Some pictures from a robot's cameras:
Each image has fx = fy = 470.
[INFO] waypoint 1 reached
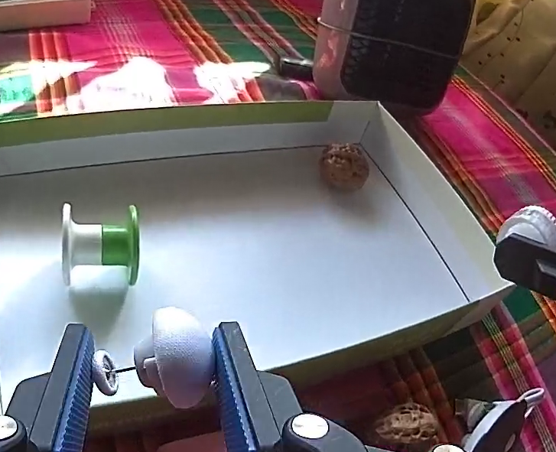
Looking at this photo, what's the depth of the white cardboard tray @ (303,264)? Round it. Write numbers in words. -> Twenty-three centimetres.
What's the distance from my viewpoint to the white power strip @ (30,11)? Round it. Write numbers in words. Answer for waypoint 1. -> Thirty-two centimetres.
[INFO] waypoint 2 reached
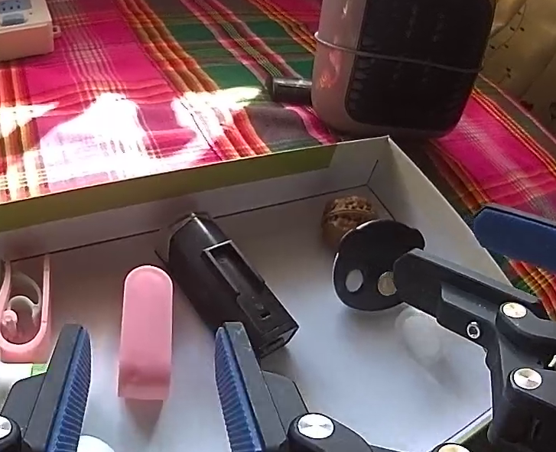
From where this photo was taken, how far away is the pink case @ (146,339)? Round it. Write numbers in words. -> Fifteen centimetres.
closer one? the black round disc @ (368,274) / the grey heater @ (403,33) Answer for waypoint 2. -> The black round disc.
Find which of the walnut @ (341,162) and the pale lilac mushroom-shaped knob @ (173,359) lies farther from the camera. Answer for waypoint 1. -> The walnut.
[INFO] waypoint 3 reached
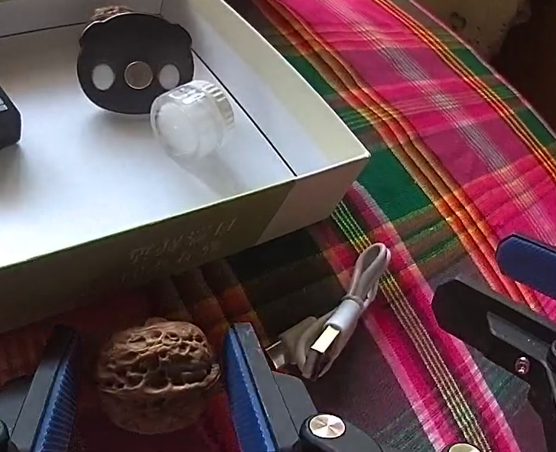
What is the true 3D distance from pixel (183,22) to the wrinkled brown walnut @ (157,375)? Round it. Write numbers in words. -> Eighteen centimetres.
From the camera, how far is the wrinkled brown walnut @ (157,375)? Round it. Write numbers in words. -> Ten centimetres.
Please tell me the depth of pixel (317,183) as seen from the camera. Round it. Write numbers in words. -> Fifteen centimetres.
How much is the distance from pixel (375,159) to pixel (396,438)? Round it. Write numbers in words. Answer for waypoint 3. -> Thirteen centimetres.
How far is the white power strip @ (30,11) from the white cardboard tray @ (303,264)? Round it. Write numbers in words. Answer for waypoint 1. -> Thirty centimetres.
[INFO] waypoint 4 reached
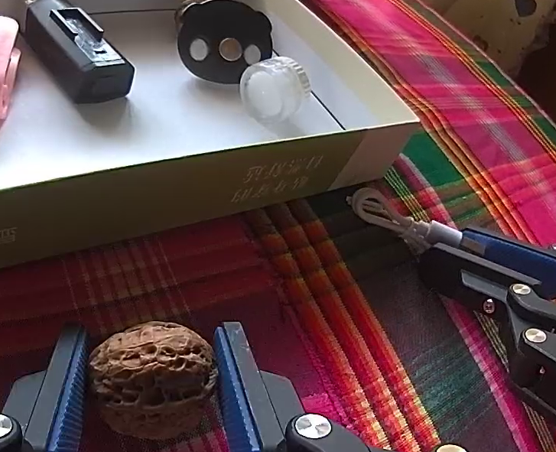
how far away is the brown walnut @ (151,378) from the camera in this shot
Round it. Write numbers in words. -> Ten centimetres.
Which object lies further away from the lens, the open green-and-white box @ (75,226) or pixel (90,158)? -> Pixel (90,158).
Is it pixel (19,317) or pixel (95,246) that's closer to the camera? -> Pixel (19,317).
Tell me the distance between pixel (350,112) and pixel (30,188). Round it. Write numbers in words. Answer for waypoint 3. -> Sixteen centimetres.
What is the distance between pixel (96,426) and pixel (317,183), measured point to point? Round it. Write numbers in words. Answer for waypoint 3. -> Ten centimetres.
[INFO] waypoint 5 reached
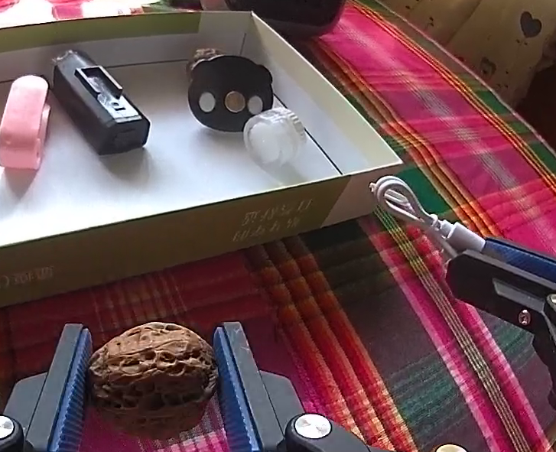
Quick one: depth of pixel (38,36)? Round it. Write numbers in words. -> Twenty-one centimetres.
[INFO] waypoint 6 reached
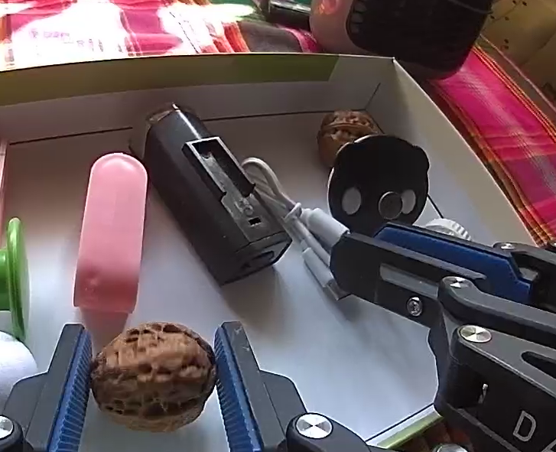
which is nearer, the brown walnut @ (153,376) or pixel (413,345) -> The brown walnut @ (153,376).
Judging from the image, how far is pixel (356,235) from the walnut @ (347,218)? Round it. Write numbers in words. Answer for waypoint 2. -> Two centimetres.
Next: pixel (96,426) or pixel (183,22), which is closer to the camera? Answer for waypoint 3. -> Pixel (96,426).
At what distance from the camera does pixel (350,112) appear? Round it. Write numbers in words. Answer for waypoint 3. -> Twenty-four centimetres.
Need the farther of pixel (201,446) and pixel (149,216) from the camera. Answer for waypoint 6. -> Pixel (149,216).
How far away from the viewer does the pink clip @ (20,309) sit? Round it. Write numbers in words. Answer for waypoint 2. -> Sixteen centimetres.
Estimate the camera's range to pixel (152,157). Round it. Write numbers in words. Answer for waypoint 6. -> Sixteen centimetres.
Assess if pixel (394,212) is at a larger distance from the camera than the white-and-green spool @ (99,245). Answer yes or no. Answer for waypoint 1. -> Yes.
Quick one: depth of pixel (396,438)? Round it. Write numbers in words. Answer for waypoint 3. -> Fourteen centimetres.
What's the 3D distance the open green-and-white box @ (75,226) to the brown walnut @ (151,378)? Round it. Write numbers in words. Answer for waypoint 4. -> Five centimetres.
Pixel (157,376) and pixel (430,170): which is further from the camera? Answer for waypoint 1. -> Pixel (430,170).
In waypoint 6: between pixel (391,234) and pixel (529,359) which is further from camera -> Pixel (391,234).
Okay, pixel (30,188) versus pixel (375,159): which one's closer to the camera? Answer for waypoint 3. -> Pixel (30,188).
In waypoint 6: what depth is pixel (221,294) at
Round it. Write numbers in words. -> Fifteen centimetres.
